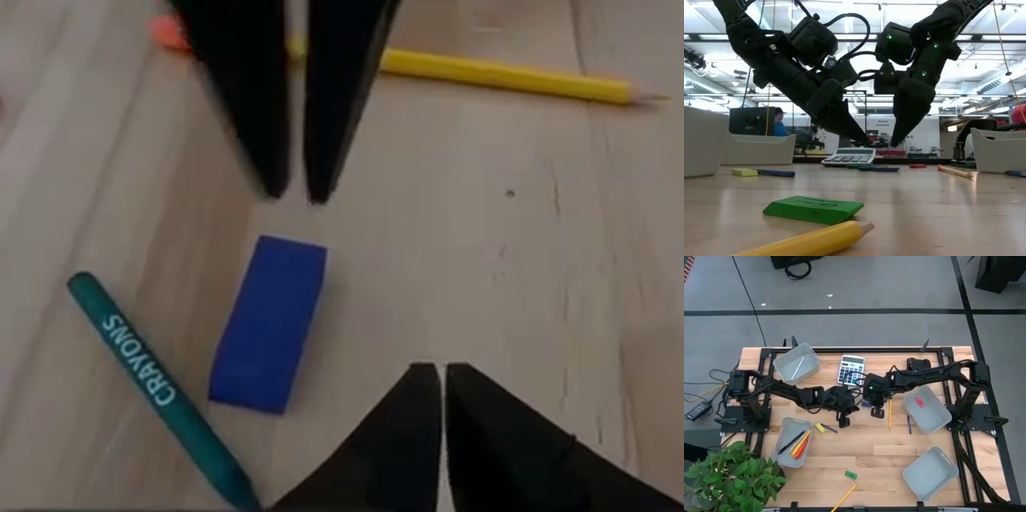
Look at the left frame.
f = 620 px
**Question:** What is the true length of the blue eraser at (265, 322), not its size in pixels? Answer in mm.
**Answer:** ~49 millimetres.

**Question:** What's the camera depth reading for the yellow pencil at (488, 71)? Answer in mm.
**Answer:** ~225 millimetres.

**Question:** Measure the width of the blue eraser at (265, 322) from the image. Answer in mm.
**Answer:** ~21 millimetres.

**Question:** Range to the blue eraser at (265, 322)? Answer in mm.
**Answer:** ~167 millimetres.

